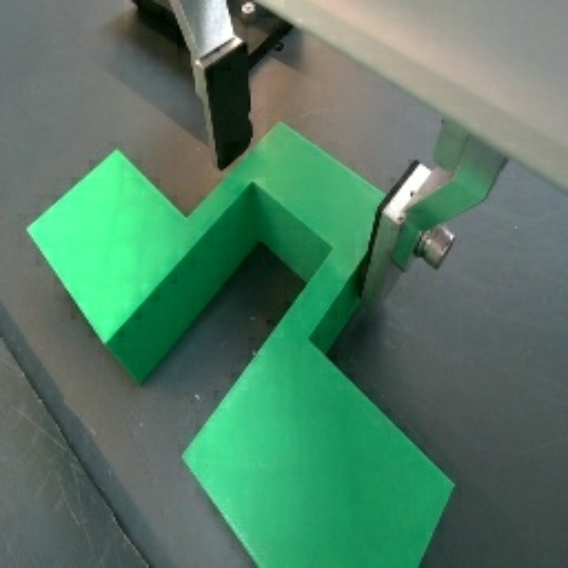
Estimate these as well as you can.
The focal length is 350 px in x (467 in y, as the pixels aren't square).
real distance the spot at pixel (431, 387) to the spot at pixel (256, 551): 0.081 metres
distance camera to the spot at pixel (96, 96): 0.226 metres
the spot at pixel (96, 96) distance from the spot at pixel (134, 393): 0.164 metres
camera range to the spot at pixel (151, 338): 0.134 metres
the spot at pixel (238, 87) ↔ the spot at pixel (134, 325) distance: 0.095 metres
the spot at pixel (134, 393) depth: 0.140 metres
